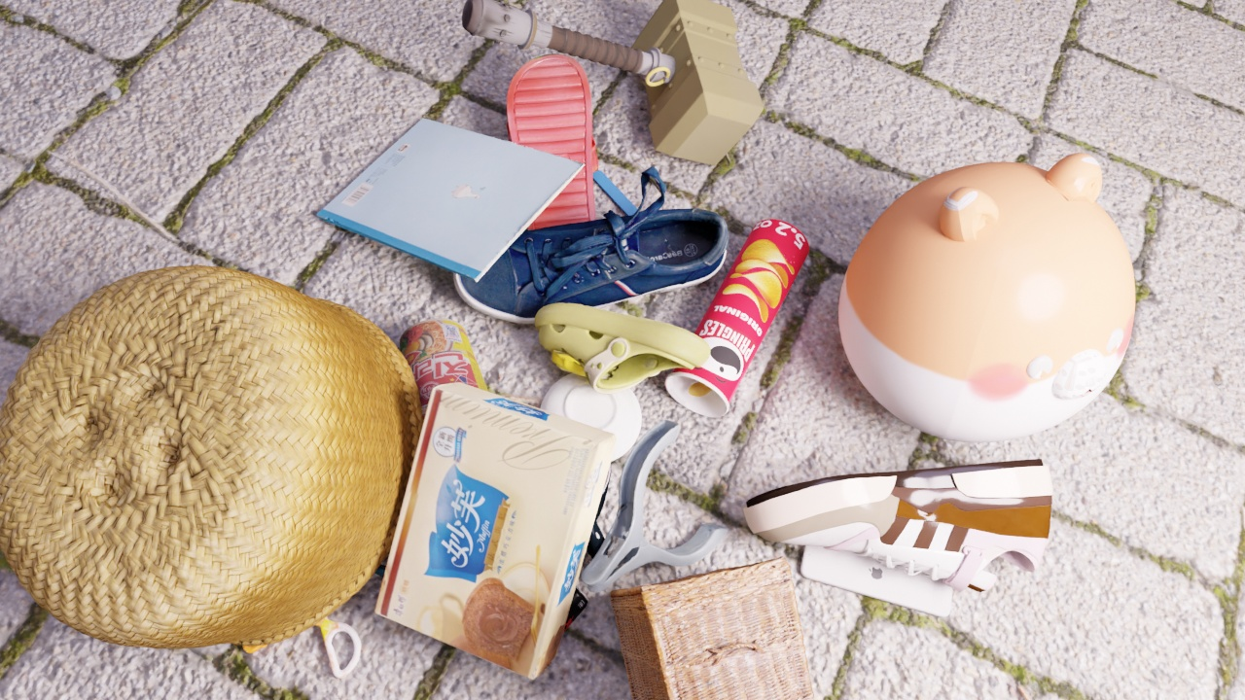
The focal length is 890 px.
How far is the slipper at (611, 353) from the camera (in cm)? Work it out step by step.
Opposite edges: (533, 323), (706, 360)
Real size across the line of sight ≈ 17.4 cm
Size in pixels = sqrt((706 - 533)^2 + (360 - 323)^2) = 177 px
Distance from the camera = focal length * real size / size in pixels = 890 * 17.4 / 177 = 87.5 cm
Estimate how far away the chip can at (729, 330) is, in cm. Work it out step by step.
Opposite edges: (787, 222), (691, 411)
Real size across the line of sight ≈ 22.4 cm
Size in pixels = sqrt((787 - 691)^2 + (411 - 222)^2) = 212 px
Distance from the camera = focal length * real size / size in pixels = 890 * 22.4 / 212 = 94.0 cm
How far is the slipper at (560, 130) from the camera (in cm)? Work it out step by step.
Opposite edges: (543, 56), (561, 225)
Real size across the line of sight ≈ 19.4 cm
Size in pixels = sqrt((561 - 543)^2 + (225 - 56)^2) = 170 px
Distance from the camera = focal length * real size / size in pixels = 890 * 19.4 / 170 = 101.6 cm
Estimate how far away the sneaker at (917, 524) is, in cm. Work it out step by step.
Opposite edges: (748, 528), (1052, 500)
Real size across the line of sight ≈ 28.6 cm
Size in pixels = sqrt((1052 - 748)^2 + (528 - 500)^2) = 305 px
Distance from the camera = focal length * real size / size in pixels = 890 * 28.6 / 305 = 83.5 cm
